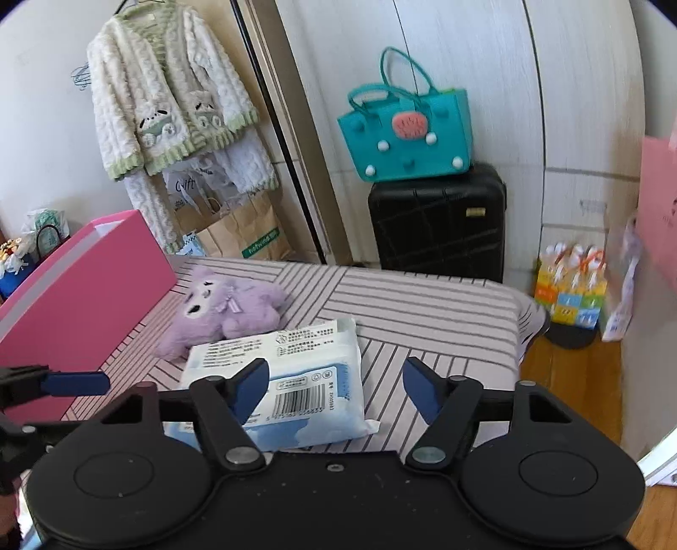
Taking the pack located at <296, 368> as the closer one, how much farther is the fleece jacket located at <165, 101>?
56.8 centimetres.

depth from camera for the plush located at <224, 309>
I'd estimate 24.7 centimetres.

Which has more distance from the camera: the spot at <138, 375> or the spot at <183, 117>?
The spot at <183, 117>, it's more distant.

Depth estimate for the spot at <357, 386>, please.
About 17.5 centimetres.

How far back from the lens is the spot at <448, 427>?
Roughly 6.5 centimetres from the viewpoint.

